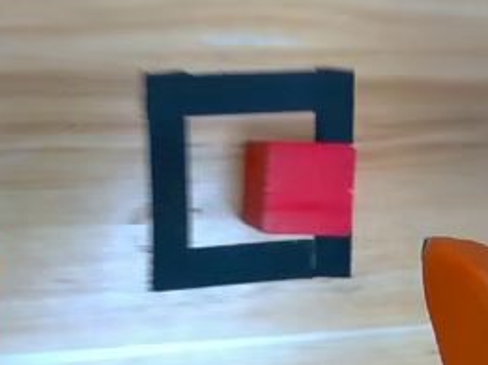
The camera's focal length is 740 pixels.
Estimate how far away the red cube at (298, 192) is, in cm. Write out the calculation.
Real size ≈ 3.9 cm
Opposite edges: (297, 232), (300, 142)
Size in the image = √((300 − 297)² + (232 − 142)²) = 90 px
Depth = focal length × real size / size in the image = 740 × 3.9 / 90 = 32.1 cm
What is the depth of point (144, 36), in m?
0.337
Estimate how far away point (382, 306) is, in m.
0.373
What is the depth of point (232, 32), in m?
0.343
